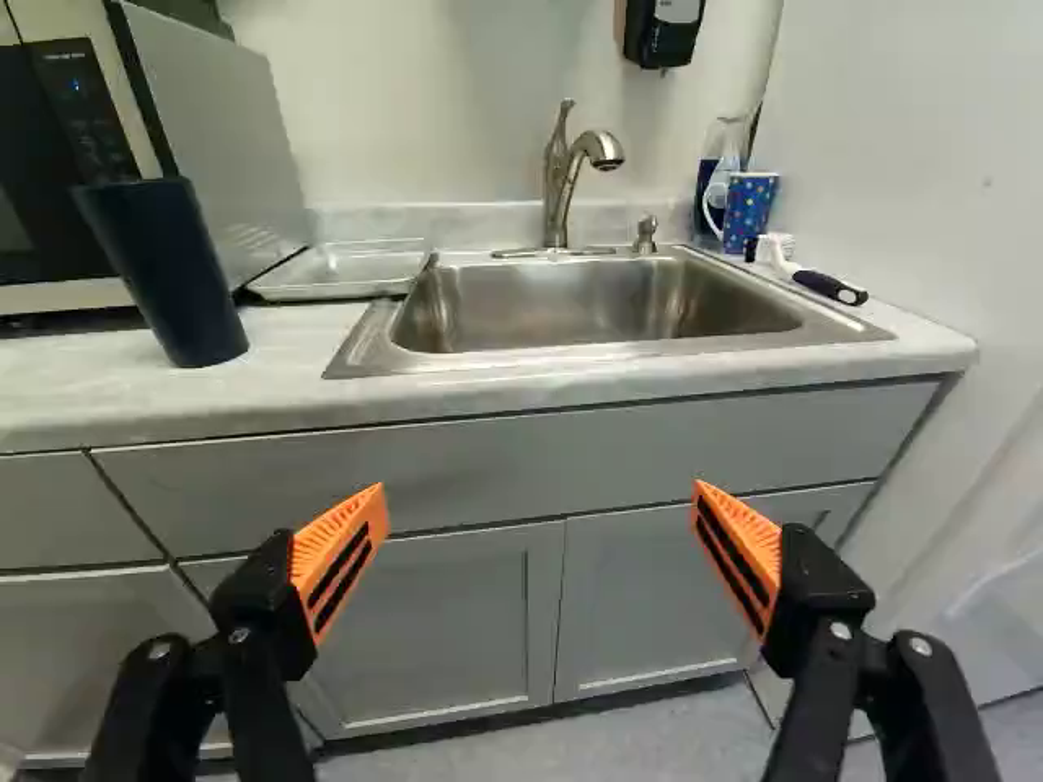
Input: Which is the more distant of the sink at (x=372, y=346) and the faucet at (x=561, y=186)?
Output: The faucet.
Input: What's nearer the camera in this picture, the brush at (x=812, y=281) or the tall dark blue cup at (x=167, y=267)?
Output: The tall dark blue cup.
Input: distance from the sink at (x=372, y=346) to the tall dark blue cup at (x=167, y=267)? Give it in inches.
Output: Approx. 7.3 in.
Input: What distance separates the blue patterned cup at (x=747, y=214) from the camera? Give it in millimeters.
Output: Approx. 755 mm.
